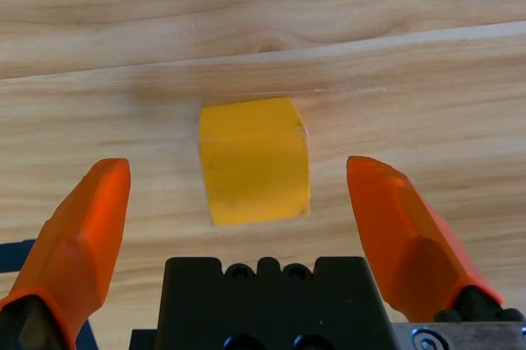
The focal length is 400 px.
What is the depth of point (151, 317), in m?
0.24
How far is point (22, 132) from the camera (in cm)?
18.2
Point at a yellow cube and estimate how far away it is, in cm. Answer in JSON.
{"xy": [253, 160], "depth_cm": 14.6}
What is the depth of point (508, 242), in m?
0.22
